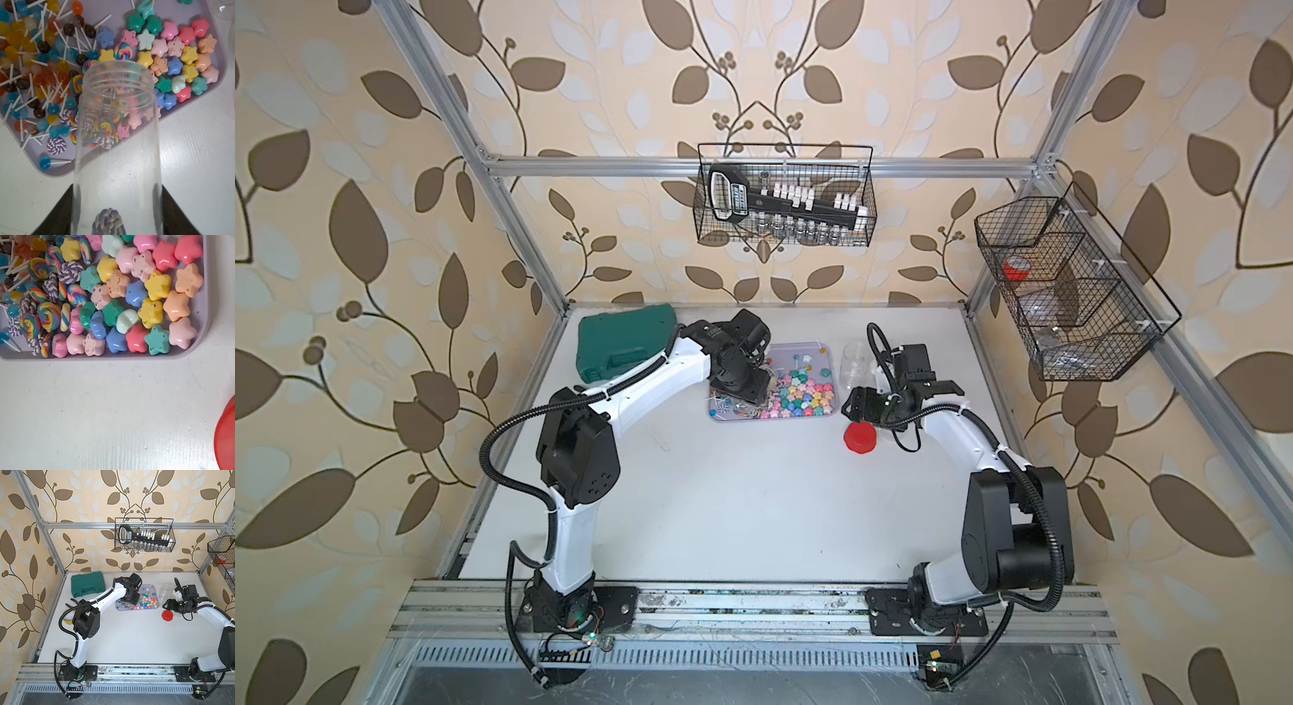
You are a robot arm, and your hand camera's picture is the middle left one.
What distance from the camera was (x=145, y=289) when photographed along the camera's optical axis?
0.207 m

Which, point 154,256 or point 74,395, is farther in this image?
point 74,395

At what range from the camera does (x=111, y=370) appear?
0.820ft

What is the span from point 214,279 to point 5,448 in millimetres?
356

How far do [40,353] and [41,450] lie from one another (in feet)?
0.372

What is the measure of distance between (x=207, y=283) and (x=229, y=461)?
4.75 inches

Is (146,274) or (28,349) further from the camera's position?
(28,349)

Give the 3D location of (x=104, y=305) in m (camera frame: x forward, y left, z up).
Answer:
(0.236, 0.009, 0.042)

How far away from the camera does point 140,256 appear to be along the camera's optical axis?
7.88 inches

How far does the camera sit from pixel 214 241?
0.172 m

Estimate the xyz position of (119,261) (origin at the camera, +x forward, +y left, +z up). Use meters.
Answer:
(0.220, -0.003, 0.077)

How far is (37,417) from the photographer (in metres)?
0.335

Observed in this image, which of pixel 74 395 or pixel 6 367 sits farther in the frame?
pixel 6 367

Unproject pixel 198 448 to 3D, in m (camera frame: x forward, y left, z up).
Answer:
(0.186, -0.067, -0.075)

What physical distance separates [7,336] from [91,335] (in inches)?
6.70

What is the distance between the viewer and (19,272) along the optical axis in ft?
1.080

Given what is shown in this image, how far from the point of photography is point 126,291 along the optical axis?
21.5 cm

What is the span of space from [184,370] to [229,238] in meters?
0.105

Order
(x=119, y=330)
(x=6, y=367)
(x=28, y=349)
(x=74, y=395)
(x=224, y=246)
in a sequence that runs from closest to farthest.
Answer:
(x=224, y=246) → (x=119, y=330) → (x=74, y=395) → (x=28, y=349) → (x=6, y=367)

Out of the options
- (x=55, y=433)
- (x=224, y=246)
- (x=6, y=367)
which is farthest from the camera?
(x=6, y=367)

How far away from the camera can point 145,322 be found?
20.1cm

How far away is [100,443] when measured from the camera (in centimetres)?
26.3

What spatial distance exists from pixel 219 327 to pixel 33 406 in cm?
26.0
